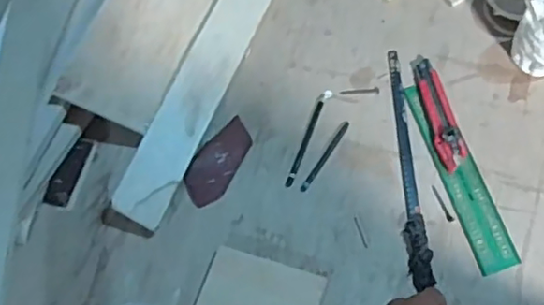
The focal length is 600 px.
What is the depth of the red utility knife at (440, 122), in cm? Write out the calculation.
Opposite edges: (416, 61), (458, 166)
Actual span across the view: about 13.8 cm
Apparent span = sqrt((458 - 416)^2 + (166 - 61)^2) = 113 px
Distance = focal length * actual span / apparent span = 600 * 13.8 / 113 = 73.3 cm
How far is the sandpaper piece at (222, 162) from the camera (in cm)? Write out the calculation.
Opposite edges: (240, 118), (191, 202)
Actual span across the view: about 11.6 cm
Apparent span = sqrt((240 - 191)^2 + (202 - 118)^2) = 97 px
Distance = focal length * actual span / apparent span = 600 * 11.6 / 97 = 71.8 cm
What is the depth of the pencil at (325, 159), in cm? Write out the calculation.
Opposite edges: (347, 121), (302, 192)
Actual span across the view: about 10.2 cm
Apparent span = sqrt((347 - 302)^2 + (192 - 121)^2) = 84 px
Distance = focal length * actual span / apparent span = 600 * 10.2 / 84 = 72.9 cm
